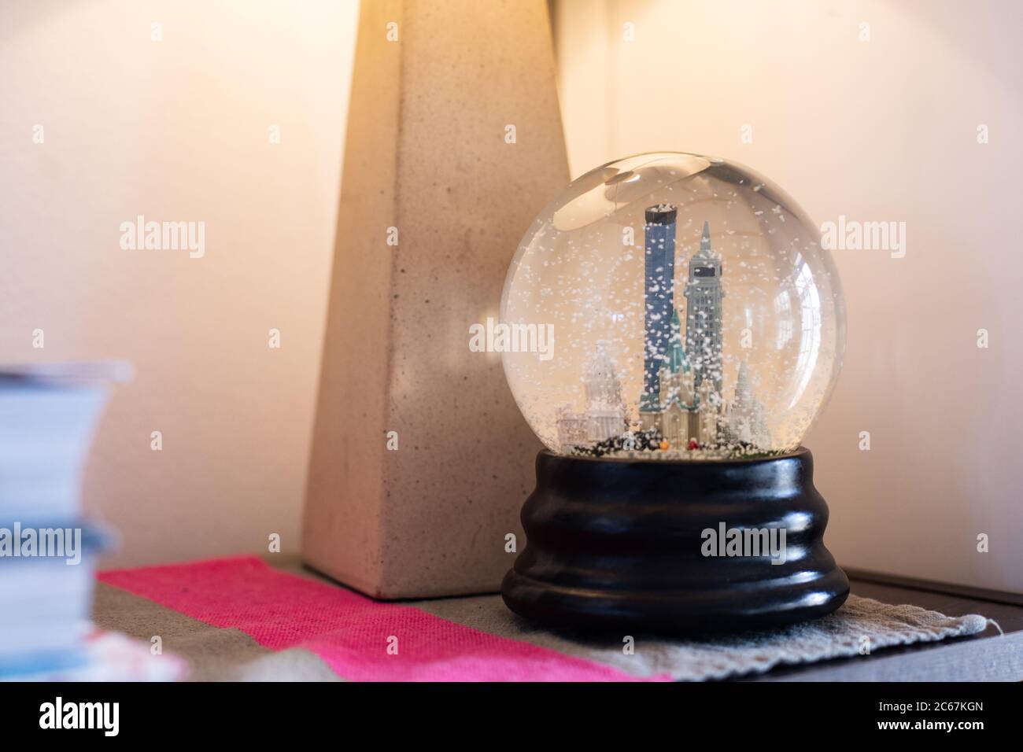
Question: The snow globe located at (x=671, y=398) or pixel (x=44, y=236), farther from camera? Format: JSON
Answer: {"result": "pixel (x=44, y=236)"}

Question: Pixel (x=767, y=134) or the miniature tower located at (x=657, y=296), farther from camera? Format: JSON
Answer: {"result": "pixel (x=767, y=134)"}

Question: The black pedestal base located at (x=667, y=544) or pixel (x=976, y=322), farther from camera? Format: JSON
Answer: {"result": "pixel (x=976, y=322)"}

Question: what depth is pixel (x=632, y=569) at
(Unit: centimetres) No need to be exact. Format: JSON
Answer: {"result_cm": 42}

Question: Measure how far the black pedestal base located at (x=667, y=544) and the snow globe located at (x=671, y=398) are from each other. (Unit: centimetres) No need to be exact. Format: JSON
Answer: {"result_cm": 4}

